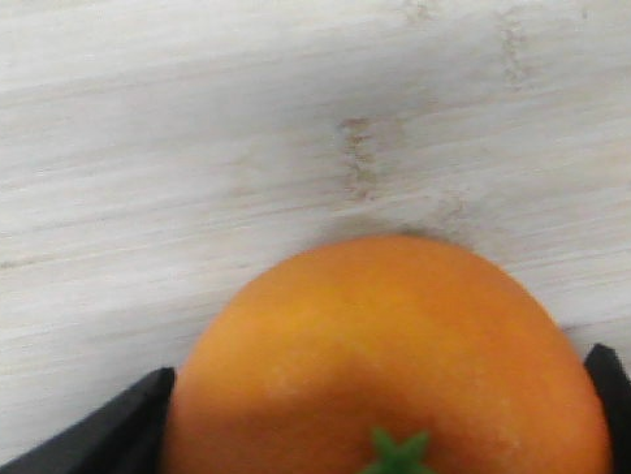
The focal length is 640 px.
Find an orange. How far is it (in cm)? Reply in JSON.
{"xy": [398, 335], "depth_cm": 8.8}
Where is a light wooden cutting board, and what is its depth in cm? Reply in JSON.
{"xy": [172, 143], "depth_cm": 14.2}
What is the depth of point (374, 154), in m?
0.14
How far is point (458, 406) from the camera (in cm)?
8.4
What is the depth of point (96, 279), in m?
0.14
